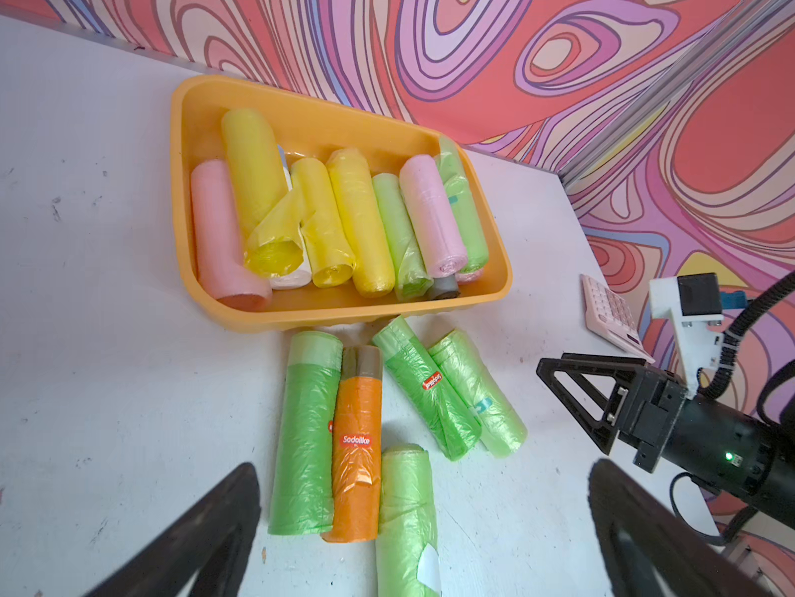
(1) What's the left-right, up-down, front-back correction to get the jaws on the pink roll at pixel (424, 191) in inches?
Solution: In the end effector's own frame, reaching the pink roll at pixel (424, 191) takes a move of 0.2 inches to the right, 0.5 inches up and 12.7 inches forward.
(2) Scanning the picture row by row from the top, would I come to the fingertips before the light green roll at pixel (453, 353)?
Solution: No.
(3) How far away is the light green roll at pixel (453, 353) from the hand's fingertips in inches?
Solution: Measured from the fingertips, the light green roll at pixel (453, 353) is 10.7 inches away.
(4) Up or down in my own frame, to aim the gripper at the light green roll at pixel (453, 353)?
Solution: To aim directly at the light green roll at pixel (453, 353), the end effector must shift, in its own frame, down.
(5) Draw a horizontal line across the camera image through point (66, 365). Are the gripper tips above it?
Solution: No.
